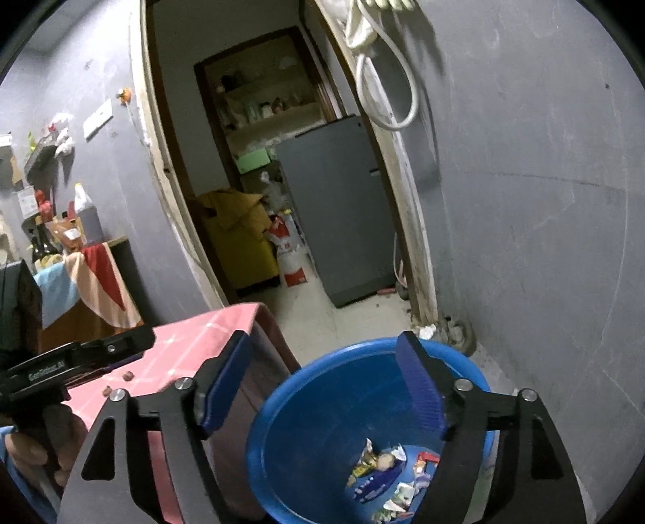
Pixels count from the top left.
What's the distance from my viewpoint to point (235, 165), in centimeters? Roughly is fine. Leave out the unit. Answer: 173
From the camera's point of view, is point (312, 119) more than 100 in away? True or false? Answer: false
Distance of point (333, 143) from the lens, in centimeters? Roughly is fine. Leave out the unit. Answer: 98
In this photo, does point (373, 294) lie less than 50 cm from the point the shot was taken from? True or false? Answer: false
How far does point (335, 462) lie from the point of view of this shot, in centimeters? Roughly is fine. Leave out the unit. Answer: 33
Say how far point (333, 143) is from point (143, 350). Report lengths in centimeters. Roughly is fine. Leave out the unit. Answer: 105
